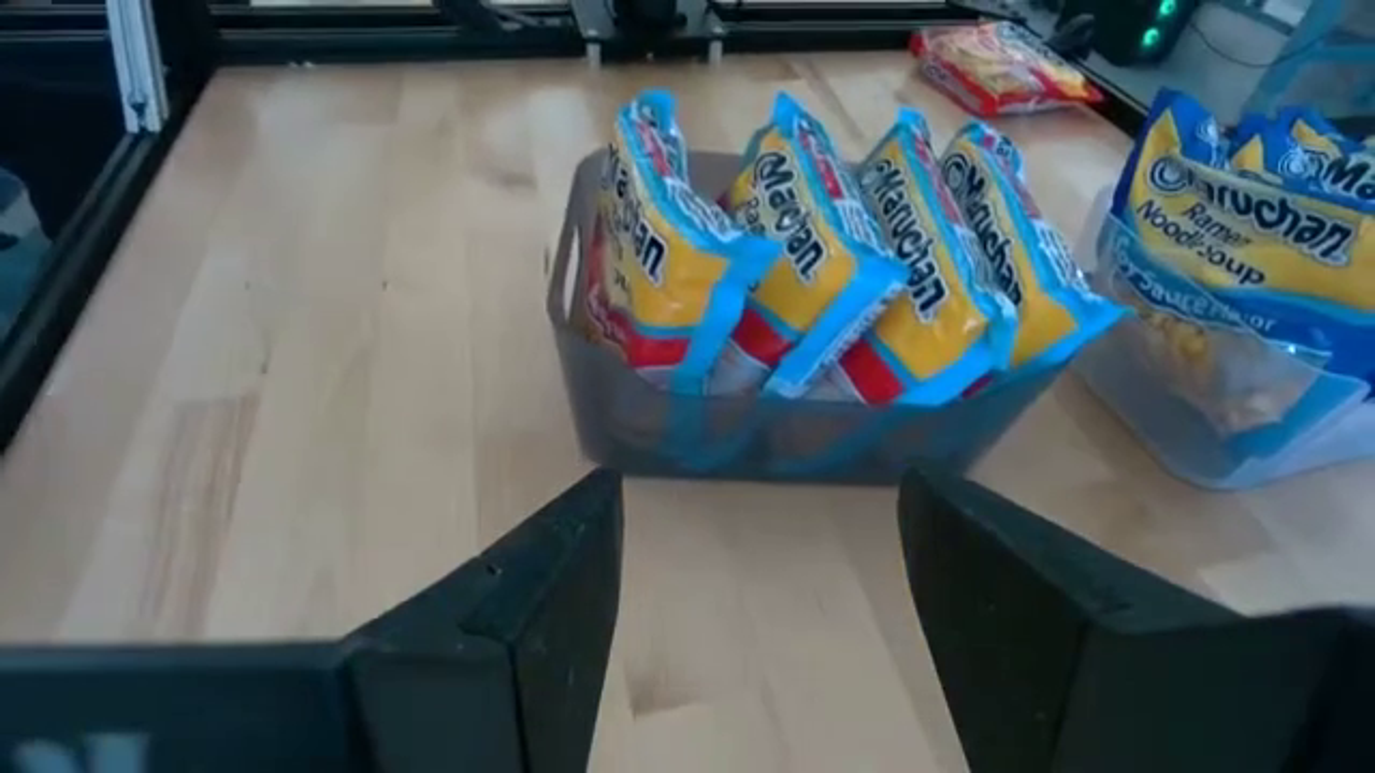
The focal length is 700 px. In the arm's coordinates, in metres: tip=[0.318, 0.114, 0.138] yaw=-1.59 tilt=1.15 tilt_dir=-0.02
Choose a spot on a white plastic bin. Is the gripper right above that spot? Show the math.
White plastic bin: pixel (1315, 432)
Spot straight below the gripper: below the image
Error right in the image ≈ 0.247 m
Error up in the image ≈ 0.126 m
Image right, in the arm's axes = (cos(yaw), sin(yaw)) = (cos(-1.59), sin(-1.59)) = (-0.019, -1.000)
Image up, in the arm's axes = (-sin(yaw), cos(yaw)) = (1.000, -0.019)
Move = error right × image right + error up × image up = 0.247 × (-0.019, -1.000) + 0.126 × (1.000, -0.019) = (0.121, -0.249) m
Goal = tip + move = (0.318, 0.114) + (0.121, -0.249) = (0.439, -0.135) m
Length of the move = √(0.121² + (-0.249)²) = 0.277 m
Lined up (within 0.02 m)? 0.277 ≥ 0.02, so no
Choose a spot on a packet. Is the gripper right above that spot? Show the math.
Packet: pixel (1066, 314)
Spot straight below the gripper: below the image
Error right in the image ≈ 0.116 m
Error up in the image ≈ 0.119 m
Image right, in the arm's axes = (cos(yaw), sin(yaw)) = (cos(-1.59), sin(-1.59)) = (-0.019, -1.000)
Image up, in the arm's axes = (-sin(yaw), cos(yaw)) = (1.000, -0.019)
Move = error right × image right + error up × image up = 0.116 × (-0.019, -1.000) + 0.119 × (1.000, -0.019) = (0.117, -0.118) m
Goal = tip + move = (0.318, 0.114) + (0.117, -0.118) = (0.435, -0.004) m
Length of the move = √(0.117² + (-0.118)²) = 0.166 m
Lined up (within 0.02 m)? 0.166 ≥ 0.02, so no
